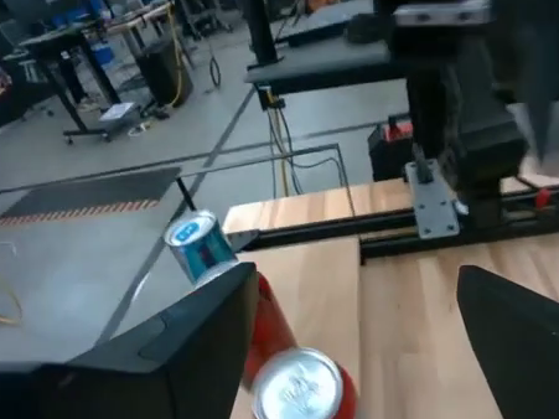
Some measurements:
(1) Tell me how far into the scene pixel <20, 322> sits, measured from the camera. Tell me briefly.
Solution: Estimated at 7.0 ft.
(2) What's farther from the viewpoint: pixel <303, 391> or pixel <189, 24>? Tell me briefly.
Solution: Pixel <189, 24> is farther.
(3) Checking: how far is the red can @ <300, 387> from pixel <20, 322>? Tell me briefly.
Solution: approx 7.7 ft
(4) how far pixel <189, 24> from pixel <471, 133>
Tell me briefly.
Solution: Somewhere around 18.4 ft.
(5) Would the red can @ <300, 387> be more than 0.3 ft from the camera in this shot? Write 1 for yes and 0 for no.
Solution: 1
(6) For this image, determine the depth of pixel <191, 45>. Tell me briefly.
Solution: 18.5 ft.
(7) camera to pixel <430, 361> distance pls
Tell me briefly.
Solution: I'd estimate 1.3 ft.
